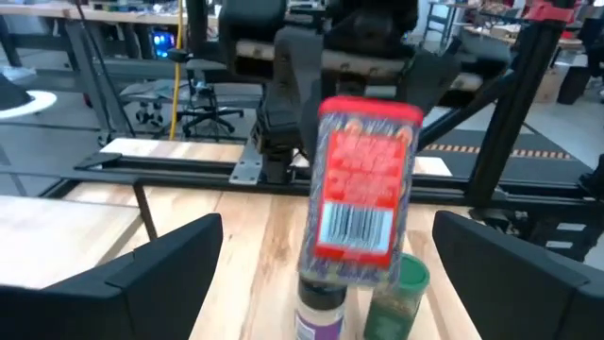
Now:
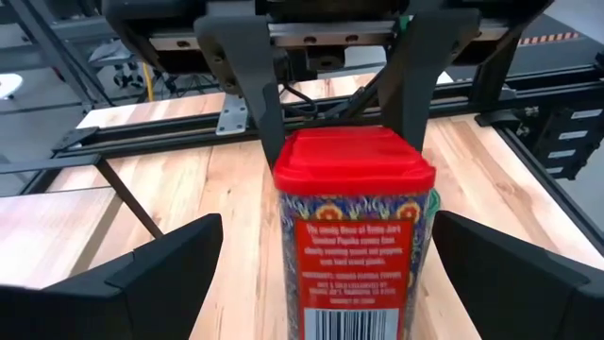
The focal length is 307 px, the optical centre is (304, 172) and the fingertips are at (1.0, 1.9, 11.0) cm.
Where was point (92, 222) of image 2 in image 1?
[110, 240]
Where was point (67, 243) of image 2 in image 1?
[82, 256]
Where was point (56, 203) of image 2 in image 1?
[78, 213]
